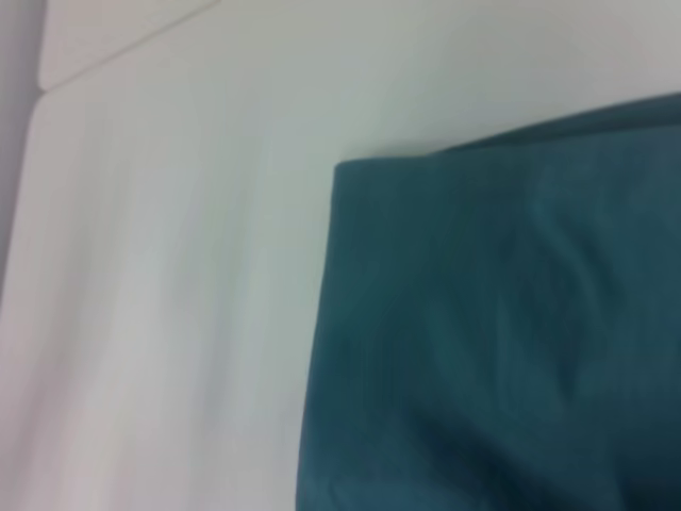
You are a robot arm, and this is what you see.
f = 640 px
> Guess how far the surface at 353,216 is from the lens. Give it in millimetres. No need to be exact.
Roughly 317 mm
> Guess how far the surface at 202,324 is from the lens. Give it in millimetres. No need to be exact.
Roughly 423 mm
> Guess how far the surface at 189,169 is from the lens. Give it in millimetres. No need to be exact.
Roughly 467 mm
